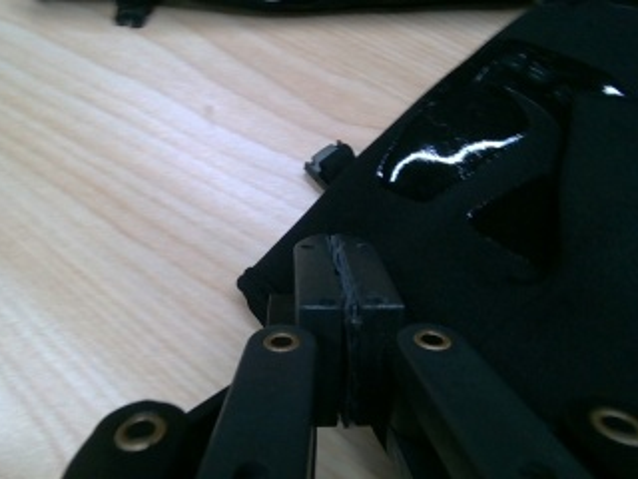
the black glove at (511,150) depth: 12 centimeters
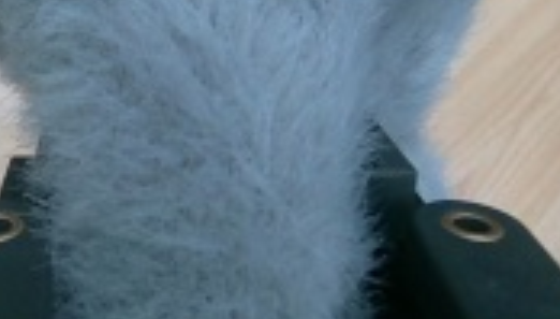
the surface at (188,301) depth: 7 centimeters
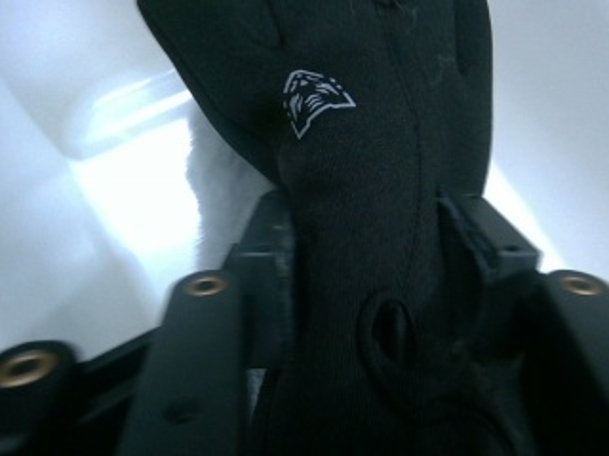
the small white logo at (314,97) depth: 10 centimeters
